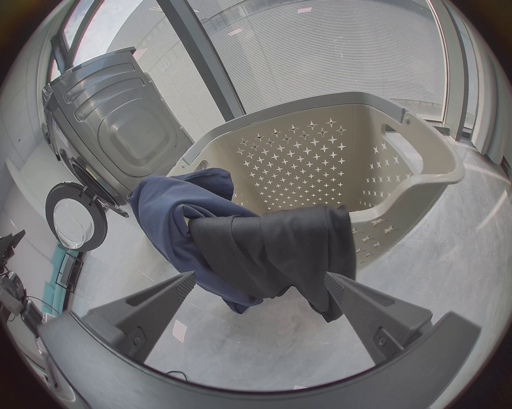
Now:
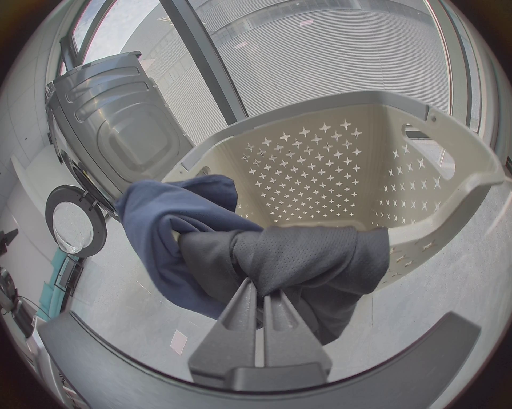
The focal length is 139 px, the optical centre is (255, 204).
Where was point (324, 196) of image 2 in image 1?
[312, 186]
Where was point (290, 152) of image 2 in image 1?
[280, 147]
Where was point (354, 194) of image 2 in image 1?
[340, 184]
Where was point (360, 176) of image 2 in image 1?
[345, 168]
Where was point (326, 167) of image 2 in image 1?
[314, 160]
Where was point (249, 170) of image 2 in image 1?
[244, 162]
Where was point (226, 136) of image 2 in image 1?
[222, 132]
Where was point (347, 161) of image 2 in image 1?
[333, 155]
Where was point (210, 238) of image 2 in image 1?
[214, 222]
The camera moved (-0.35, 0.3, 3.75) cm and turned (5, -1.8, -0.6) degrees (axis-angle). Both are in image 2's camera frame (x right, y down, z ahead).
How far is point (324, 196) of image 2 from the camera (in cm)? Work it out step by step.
In image 1: (312, 186)
Lens distortion: small
Without the rotation = (312, 186) rotated by (-5, 1.8, 0.6) degrees = (317, 199)
Shift in x = 317 - 324 = -7 px, too small to triangulate
Depth by eye: about 34.5 cm
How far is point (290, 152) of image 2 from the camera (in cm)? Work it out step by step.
In image 1: (280, 147)
Lens distortion: small
Without the rotation = (280, 147) rotated by (-5, 1.8, 0.6) degrees = (284, 161)
Shift in y = 161 - 152 = 9 px, too small to triangulate
Depth by eye: about 28.3 cm
